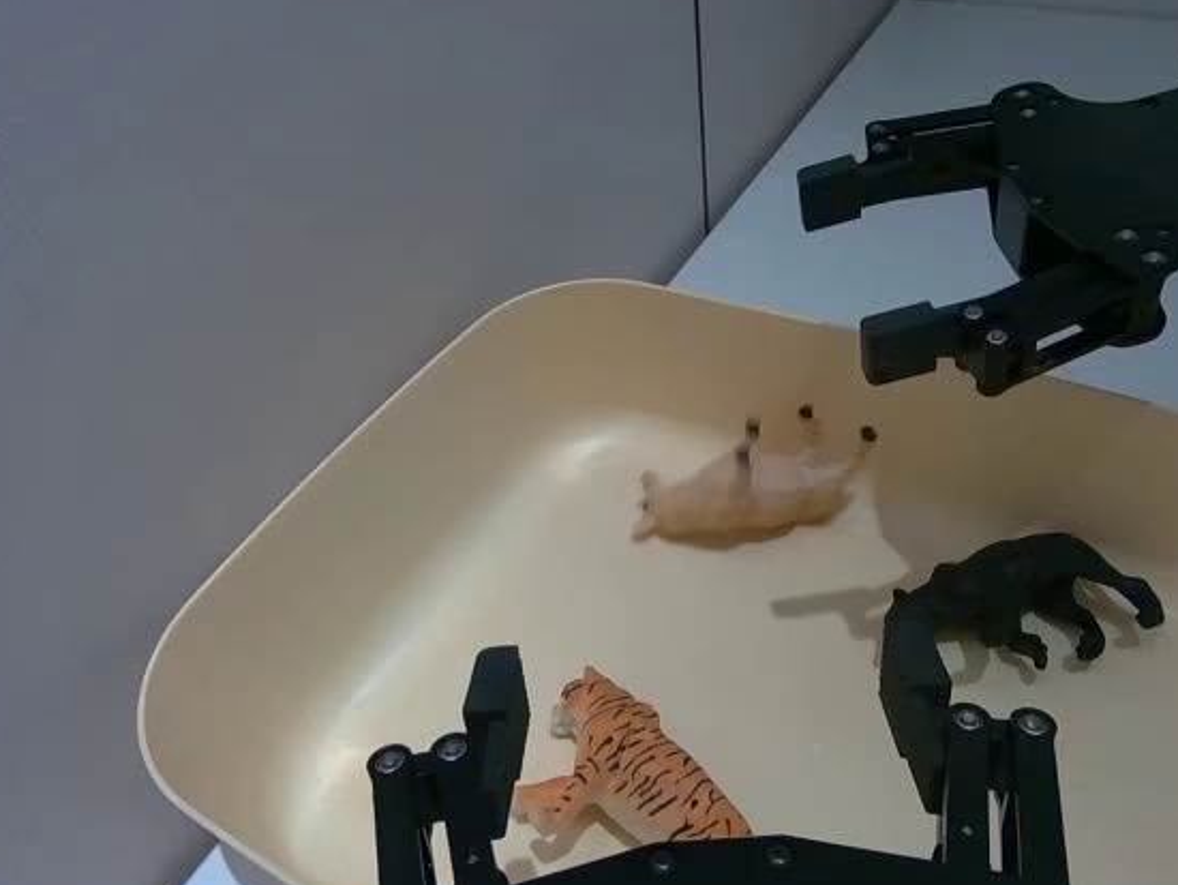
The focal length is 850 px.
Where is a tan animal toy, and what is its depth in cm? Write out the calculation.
Location: (748, 491)
Endpoints: (642, 497), (869, 452)
Size in pixels = √((869 - 642)² + (497 - 452)²) = 231 px
Physical size ≈ 9.7 cm
Depth = focal length · physical size / size in pixels = 850 · 9.7 / 231 = 35.7 cm
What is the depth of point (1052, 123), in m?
0.233
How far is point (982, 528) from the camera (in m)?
0.338
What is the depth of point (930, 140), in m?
0.250
